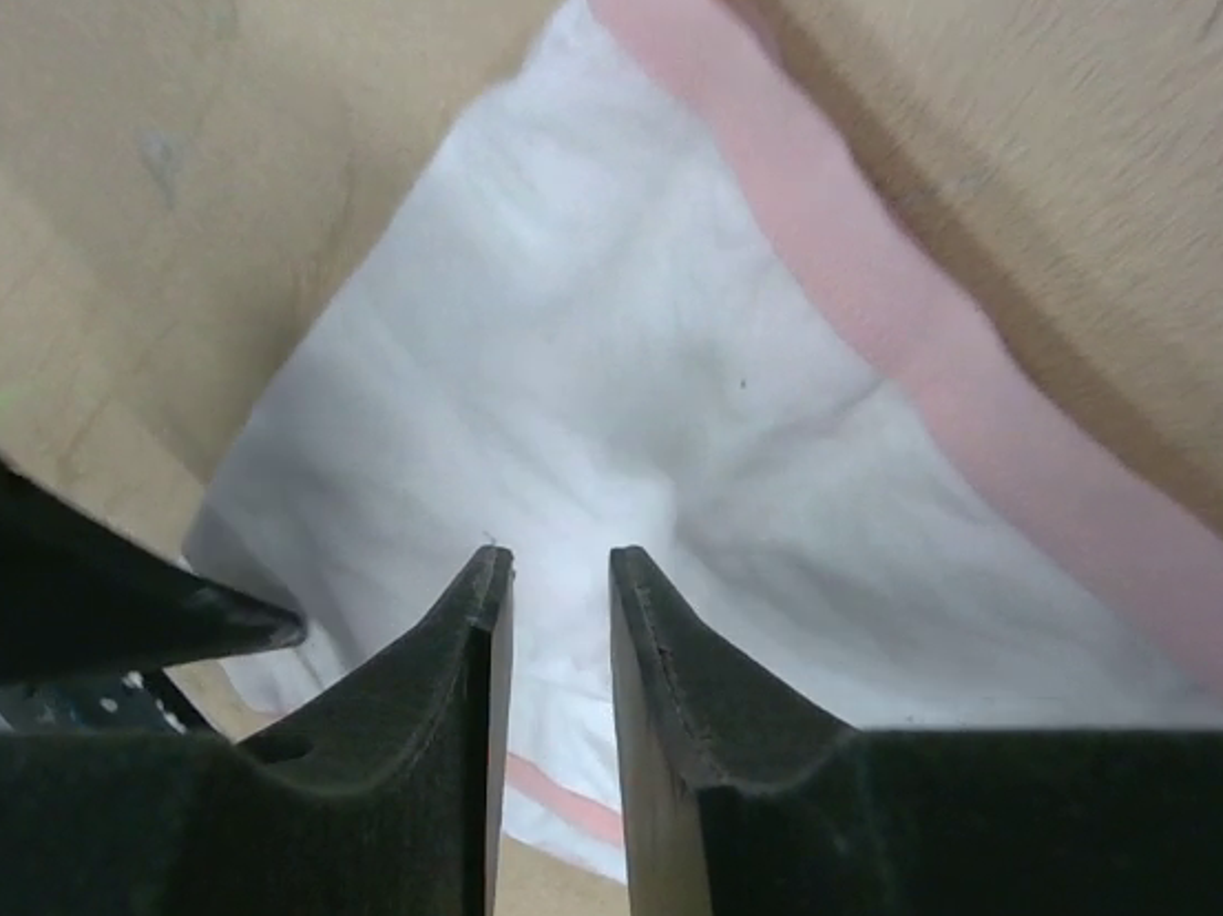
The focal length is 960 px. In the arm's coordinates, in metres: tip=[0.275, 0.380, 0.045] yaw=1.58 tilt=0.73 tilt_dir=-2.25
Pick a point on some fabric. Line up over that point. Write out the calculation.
Fabric: pixel (646, 350)
Spot straight below the gripper: (658, 489)
Gap right in the image ~ -0.003 m
Gap up in the image ~ 0.026 m
Image right, in the arm's axes = (cos(yaw), sin(yaw)) = (cos(1.58), sin(1.58)) = (-0.009, 1.000)
Image up, in the arm's axes = (-sin(yaw), cos(yaw)) = (-1.000, -0.009)
Move = gap right * image right + gap up * image up = -0.003 * (-0.009, 1.000) + 0.026 * (-1.000, -0.009) = (-0.026, -0.003) m
Goal = tip + move = (0.275, 0.380) + (-0.026, -0.003) = (0.249, 0.377) m
Distance to move = sqrt((-0.026)**2 + (-0.003)**2) = 0.026 m
Lined up before moving (within 0.02 m)? 0.026 >= 0.02, so no
